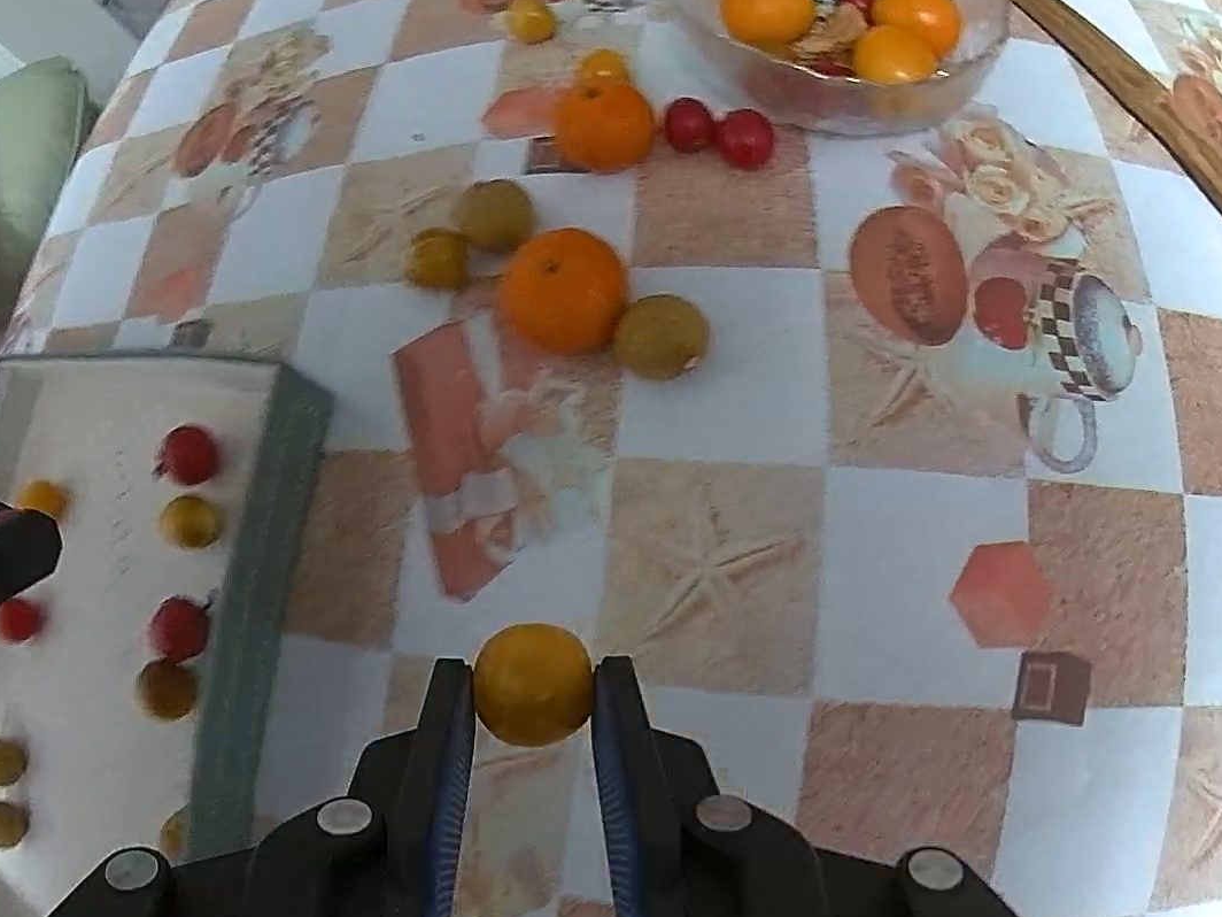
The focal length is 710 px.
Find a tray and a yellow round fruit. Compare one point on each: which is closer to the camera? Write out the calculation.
Tray: at (271, 456), depth: about 21.8 cm
Yellow round fruit: at (532, 683), depth: about 11.2 cm
Depths: 11.2 < 21.8
Closer: yellow round fruit
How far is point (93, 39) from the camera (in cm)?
96.0
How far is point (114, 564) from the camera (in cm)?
26.0
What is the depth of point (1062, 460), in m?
0.167
